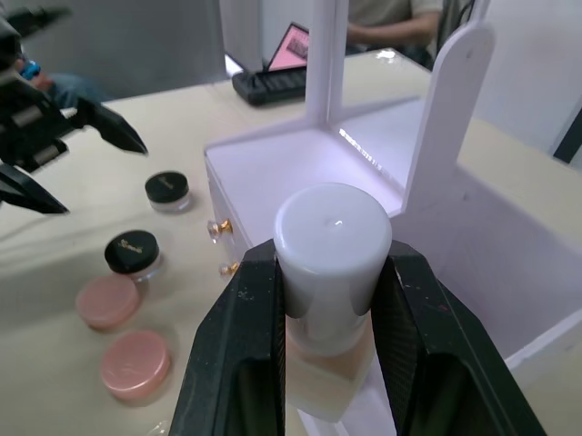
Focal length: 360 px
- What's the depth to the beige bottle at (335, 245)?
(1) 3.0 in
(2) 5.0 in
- (1)
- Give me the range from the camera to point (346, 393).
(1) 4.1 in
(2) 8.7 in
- (1)
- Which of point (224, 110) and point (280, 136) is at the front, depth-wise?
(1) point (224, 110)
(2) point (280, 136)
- (2)
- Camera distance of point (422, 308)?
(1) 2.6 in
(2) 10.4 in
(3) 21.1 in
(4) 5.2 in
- (1)
